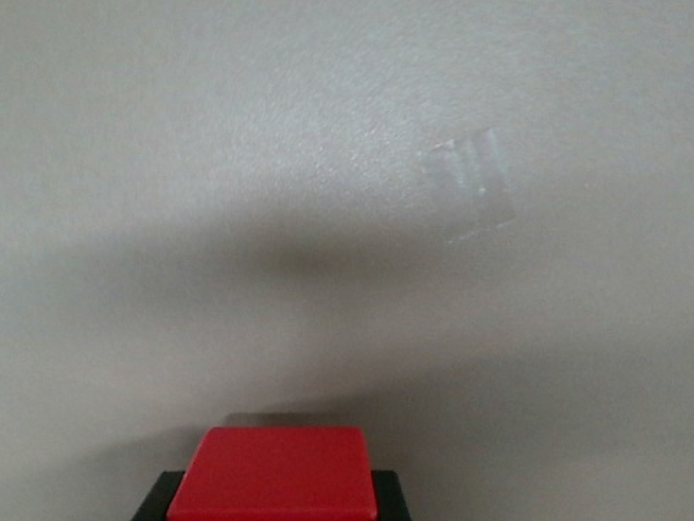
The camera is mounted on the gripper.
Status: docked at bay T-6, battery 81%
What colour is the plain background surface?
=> Light grey
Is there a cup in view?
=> No, there isn't.
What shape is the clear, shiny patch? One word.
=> Rectangle
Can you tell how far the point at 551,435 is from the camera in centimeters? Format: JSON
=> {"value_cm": 18.7}
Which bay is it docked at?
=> Bay T-6
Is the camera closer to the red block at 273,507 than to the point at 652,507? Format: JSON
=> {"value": true}
